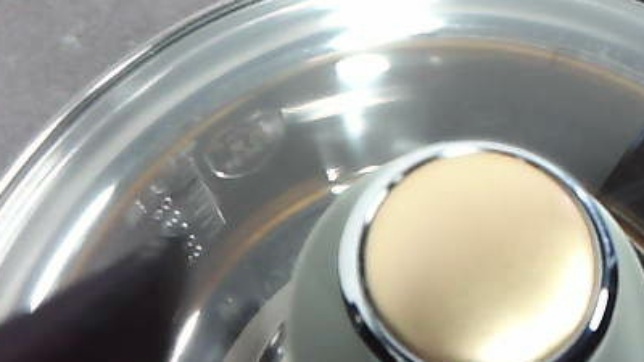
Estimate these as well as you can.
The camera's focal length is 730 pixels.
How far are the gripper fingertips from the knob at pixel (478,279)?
2 cm
